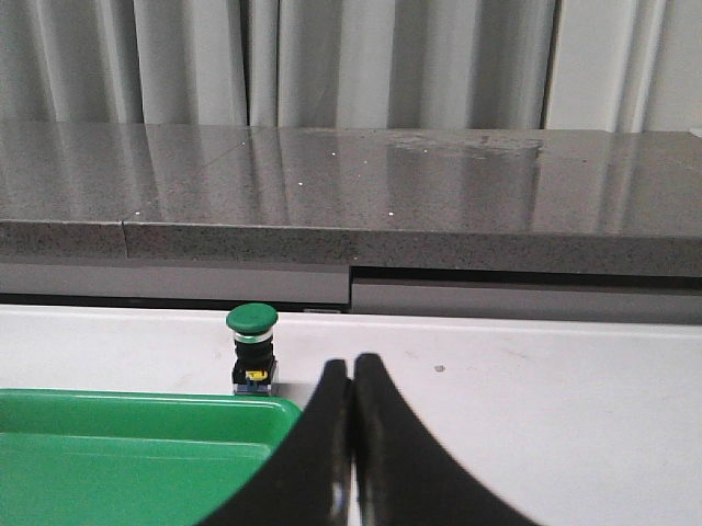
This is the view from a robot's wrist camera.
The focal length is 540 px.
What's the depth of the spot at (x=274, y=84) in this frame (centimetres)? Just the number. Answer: 109.9
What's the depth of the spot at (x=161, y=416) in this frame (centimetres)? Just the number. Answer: 38.8
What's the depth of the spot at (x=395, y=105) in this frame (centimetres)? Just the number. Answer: 110.6
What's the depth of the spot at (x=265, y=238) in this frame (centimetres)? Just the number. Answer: 53.1
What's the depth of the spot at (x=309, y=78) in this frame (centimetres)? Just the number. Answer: 110.5
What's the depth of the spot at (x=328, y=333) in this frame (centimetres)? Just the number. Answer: 52.8
